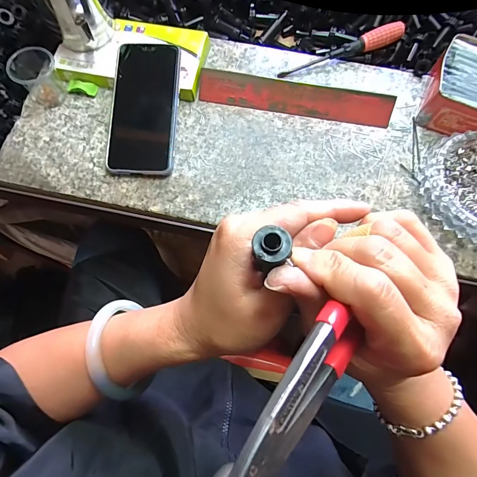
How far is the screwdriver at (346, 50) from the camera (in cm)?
40.1
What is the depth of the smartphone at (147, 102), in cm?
36.9
